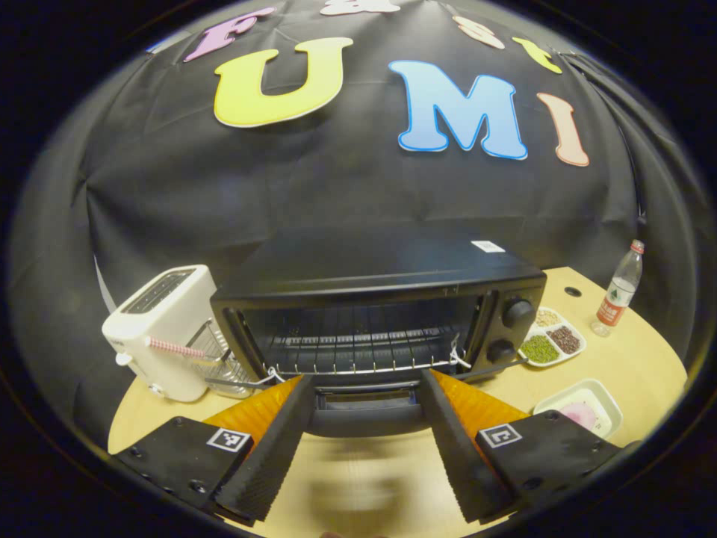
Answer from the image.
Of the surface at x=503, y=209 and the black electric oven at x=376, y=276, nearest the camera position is the black electric oven at x=376, y=276.
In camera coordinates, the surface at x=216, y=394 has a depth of 281 millimeters.
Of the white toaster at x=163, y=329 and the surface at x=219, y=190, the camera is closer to the white toaster at x=163, y=329.
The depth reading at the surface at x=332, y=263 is 257 millimeters.
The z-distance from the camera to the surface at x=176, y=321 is 260 millimeters.
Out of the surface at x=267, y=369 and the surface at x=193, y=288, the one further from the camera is the surface at x=193, y=288.
